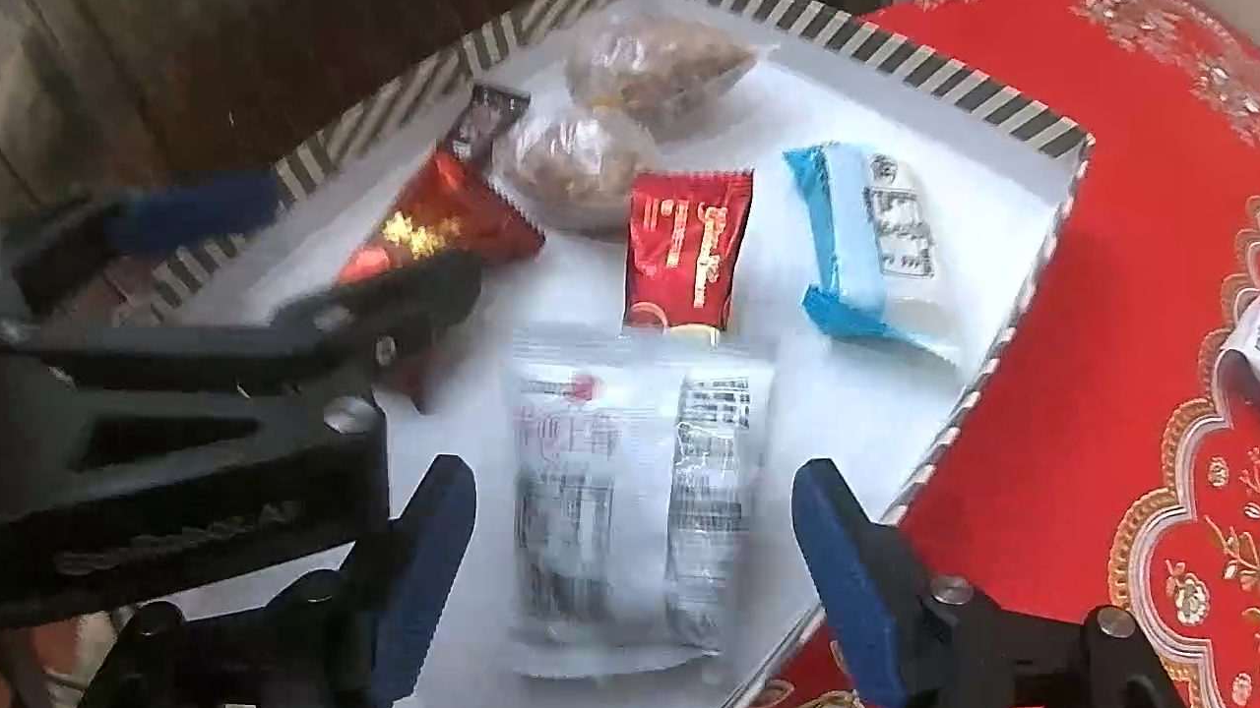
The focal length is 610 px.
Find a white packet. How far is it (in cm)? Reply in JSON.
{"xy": [641, 430], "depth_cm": 13.2}
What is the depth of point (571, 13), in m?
0.251
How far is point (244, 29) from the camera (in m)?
0.282
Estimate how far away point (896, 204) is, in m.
0.166
